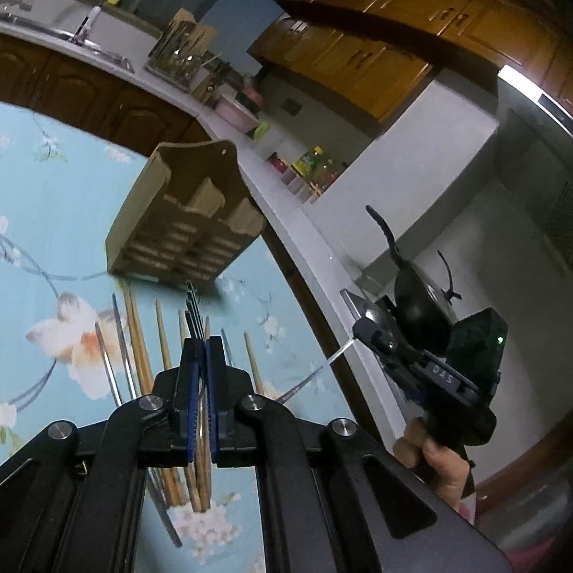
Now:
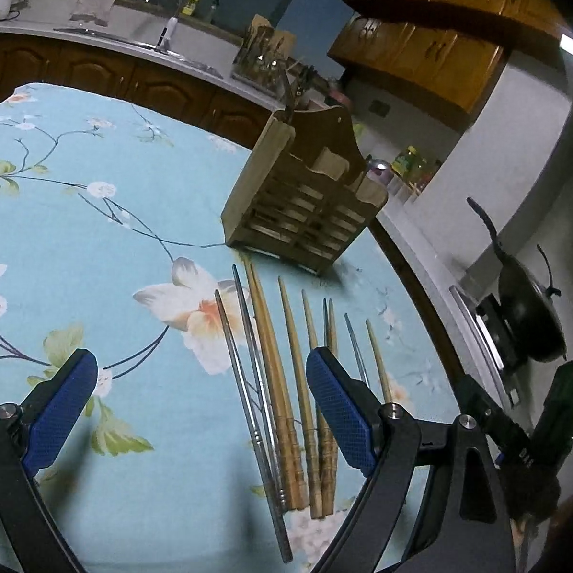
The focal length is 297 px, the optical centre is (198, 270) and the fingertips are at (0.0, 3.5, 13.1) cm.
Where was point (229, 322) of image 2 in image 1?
[108, 351]
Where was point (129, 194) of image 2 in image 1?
[20, 228]
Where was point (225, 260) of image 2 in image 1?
[105, 290]
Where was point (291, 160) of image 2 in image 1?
[164, 202]
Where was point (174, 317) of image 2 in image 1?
[59, 352]
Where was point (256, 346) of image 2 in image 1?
[132, 370]
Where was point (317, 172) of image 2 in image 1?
[191, 210]
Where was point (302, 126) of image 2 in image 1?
[183, 162]
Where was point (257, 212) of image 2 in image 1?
[135, 245]
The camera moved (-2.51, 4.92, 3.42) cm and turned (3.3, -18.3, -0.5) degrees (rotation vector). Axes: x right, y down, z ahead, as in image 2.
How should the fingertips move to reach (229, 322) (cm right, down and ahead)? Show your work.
Match in image 1: (108, 351)
Lens distortion: too large to triangulate
Depth ≈ 23.7 cm
Right of the camera = (x - centre x) × depth / focal length = (229 - 198) × 23.7 / 297 = 2.5 cm
Down from the camera = (y - centre y) × depth / focal length = (322 - 270) × 23.7 / 297 = 4.1 cm
Offset = (right, down, depth) - fingertips = (2.5, 4.1, 23.7) - (0.0, 3.5, 13.1) = (2.5, 0.6, 10.6) cm
Between the fingers? no
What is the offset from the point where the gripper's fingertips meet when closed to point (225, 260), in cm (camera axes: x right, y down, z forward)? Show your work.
Match in image 1: (105, 290)
Lens distortion: small
Corrected for the turn = (105, 290) rotated by (-3.3, 18.3, 0.5) degrees = (202, 306)
Shift in y = 306 - 260 = 46 px
Pixels from centre = 306 - 270 = 36 px
Depth = (focal length × move down - pixels from centre × move ahead) / shift = (297 × 4.92 - 36 × 3.42) / 46 = (1461.24 - 123.12) / 46 = 1338.12 / 46 = 29.1 cm
Right of the camera = (x - centre x) × depth / focal length = (225 - 198) × 29.1 / 297 = 2.6 cm
Down from the camera = (y - centre y) × depth / focal length = (260 - 270) × 29.1 / 297 = -1.0 cm
Offset = (right, down, depth) - fingertips = (2.6, -1.0, 29.1) - (0.0, 3.5, 13.1) = (2.6, -4.5, 16.0) cm
Between the fingers? no
